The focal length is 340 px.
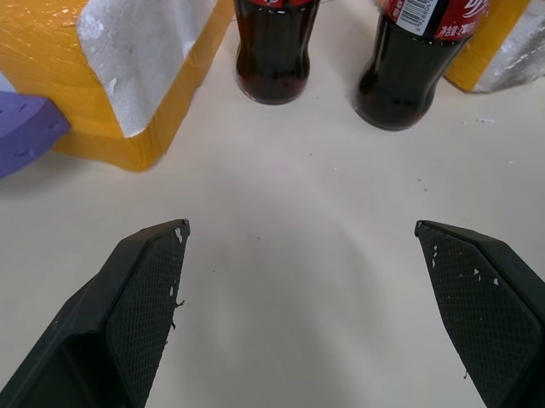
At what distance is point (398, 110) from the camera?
227 millimetres

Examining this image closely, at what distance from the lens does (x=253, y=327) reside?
0.172 meters

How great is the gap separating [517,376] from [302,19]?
0.202 metres

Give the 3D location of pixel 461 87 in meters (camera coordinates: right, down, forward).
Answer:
(0.149, -0.094, 0.262)

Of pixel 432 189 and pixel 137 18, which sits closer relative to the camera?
pixel 137 18

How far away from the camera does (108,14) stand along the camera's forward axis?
14.0 cm

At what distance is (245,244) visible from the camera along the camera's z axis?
19.3 cm

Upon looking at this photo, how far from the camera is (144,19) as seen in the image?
0.539 feet

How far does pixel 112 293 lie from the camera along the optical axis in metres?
0.062

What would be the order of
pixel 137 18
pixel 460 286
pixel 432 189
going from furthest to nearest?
pixel 432 189
pixel 137 18
pixel 460 286

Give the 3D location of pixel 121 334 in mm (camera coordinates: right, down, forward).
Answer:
(-28, 24, 62)

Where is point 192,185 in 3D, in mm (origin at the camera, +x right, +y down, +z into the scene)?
(-49, -13, 210)

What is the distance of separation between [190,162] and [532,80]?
0.282 m

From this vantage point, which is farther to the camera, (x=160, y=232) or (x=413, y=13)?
(x=413, y=13)

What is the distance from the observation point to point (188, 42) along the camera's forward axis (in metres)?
0.221

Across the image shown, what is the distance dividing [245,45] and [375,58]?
85 mm

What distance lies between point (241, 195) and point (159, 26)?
0.104 metres

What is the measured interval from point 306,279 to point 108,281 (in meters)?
0.133

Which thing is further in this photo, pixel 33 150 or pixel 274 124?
pixel 274 124

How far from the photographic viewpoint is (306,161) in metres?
0.225

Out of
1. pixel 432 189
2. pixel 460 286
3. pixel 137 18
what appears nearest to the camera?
pixel 460 286

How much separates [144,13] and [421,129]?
0.636 ft

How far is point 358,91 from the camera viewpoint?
24.7 cm
